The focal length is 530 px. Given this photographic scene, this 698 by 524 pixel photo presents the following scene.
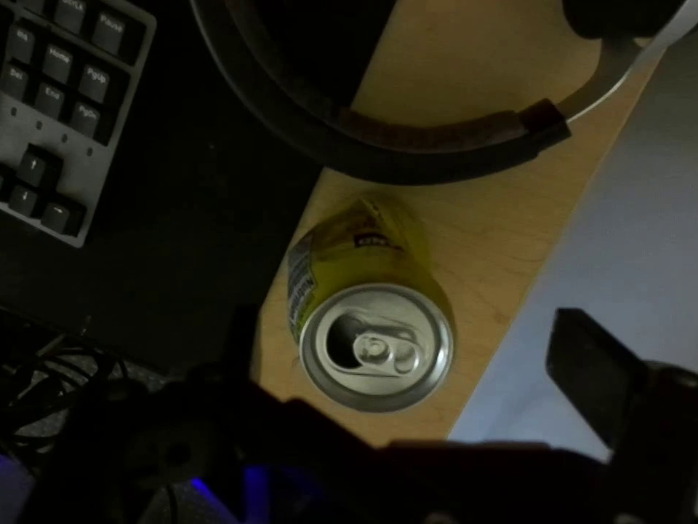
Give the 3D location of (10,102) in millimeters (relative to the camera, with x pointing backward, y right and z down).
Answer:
(-258, -170, -80)

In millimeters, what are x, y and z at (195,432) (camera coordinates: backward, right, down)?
(-111, -32, 36)

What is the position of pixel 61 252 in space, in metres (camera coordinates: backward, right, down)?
(-0.306, -0.171, -0.005)

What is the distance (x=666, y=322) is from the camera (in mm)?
699

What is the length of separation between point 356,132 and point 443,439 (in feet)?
0.70

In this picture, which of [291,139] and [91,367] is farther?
[91,367]

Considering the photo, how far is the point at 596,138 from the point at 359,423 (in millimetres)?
216

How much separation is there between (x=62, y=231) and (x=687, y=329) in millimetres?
684

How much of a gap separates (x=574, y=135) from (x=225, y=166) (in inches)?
7.25

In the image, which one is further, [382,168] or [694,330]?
[694,330]

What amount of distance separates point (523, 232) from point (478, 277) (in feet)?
0.11

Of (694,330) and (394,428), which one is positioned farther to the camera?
(694,330)

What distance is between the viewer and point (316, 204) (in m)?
0.30

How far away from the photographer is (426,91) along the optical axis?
0.28m

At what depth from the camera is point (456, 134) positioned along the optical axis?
0.24m

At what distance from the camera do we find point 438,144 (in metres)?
0.24

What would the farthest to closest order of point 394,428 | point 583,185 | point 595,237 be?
point 595,237 → point 394,428 → point 583,185

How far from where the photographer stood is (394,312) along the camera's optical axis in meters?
0.19

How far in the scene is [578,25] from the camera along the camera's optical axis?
23.0cm

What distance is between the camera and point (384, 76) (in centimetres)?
27.5

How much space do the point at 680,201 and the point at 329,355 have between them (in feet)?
2.38

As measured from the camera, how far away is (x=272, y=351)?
1.080 feet

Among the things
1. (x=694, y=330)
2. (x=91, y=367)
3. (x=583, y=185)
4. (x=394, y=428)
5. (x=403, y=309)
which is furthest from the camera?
(x=694, y=330)
